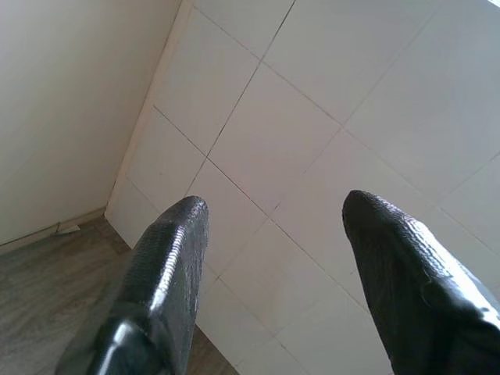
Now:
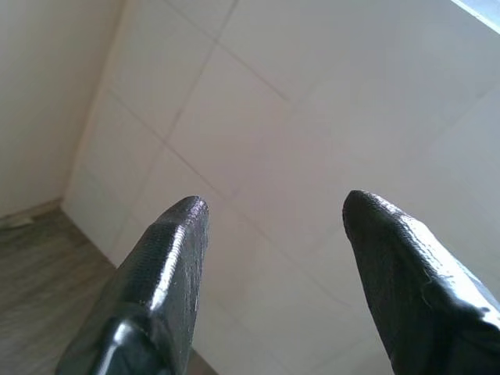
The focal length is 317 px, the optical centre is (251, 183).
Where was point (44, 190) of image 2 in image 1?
[91, 199]
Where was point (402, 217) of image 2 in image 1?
on the gripper
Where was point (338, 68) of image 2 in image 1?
[386, 86]
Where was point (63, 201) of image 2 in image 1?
[107, 210]
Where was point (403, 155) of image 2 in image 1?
[454, 174]
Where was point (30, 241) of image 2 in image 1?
[77, 248]
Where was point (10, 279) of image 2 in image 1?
[59, 283]
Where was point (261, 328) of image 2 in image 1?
[297, 344]
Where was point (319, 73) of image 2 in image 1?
[366, 90]
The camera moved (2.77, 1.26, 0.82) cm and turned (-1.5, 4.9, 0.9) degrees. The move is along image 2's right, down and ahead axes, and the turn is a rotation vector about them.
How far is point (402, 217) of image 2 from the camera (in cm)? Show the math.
Match in image 1: it moves with the camera, so can't triangulate
Depth by eye ≈ 7.6 cm
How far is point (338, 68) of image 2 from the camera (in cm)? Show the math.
Match in image 1: (386, 86)
Lens distortion: small
Without the rotation = (386, 86) rotated by (1.5, -4.9, -0.9) degrees = (354, 78)
Shift in x = 354 − 338 = 16 px
Pixels from centre = 354 − 251 = 103 px
Depth = (focal length × move right − pixels from centre × move ahead) / shift = (317 × 2.77 − 103 × 0.82) / 16 = (878.09 − 84.46) / 16 = 793.63 / 16 = 49.6 cm
